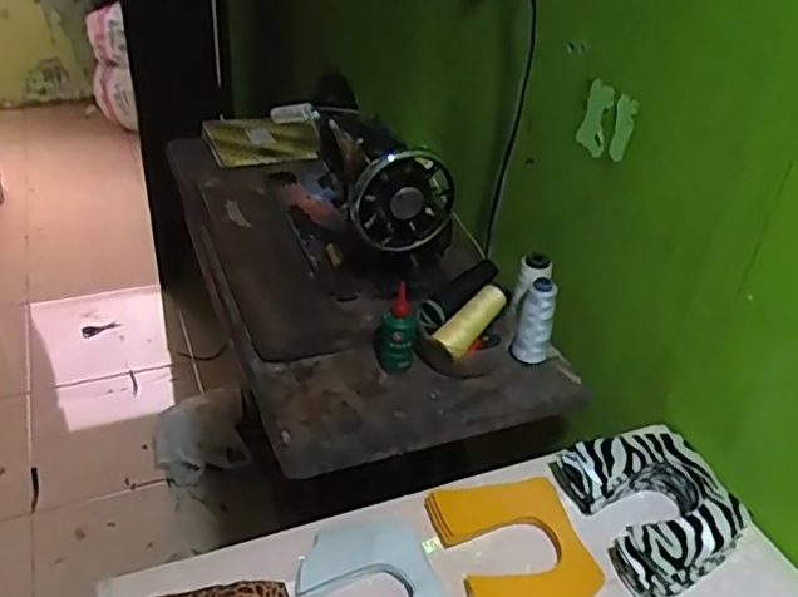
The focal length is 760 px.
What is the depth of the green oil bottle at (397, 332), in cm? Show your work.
Edge pixels: (400, 282), (392, 373)
Actual size ~ 11.1 cm
Size in pixels = sqrt((400 - 392)**2 + (373 - 282)**2) = 91 px
Depth = focal length * actual size / size in pixels = 760 * 11.1 / 91 = 92.7 cm
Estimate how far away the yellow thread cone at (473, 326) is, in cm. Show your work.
Edge pixels: (502, 290), (444, 348)
Actual size ~ 10.1 cm
Size in pixels = sqrt((502 - 444)**2 + (348 - 290)**2) = 82 px
Depth = focal length * actual size / size in pixels = 760 * 10.1 / 82 = 93.6 cm
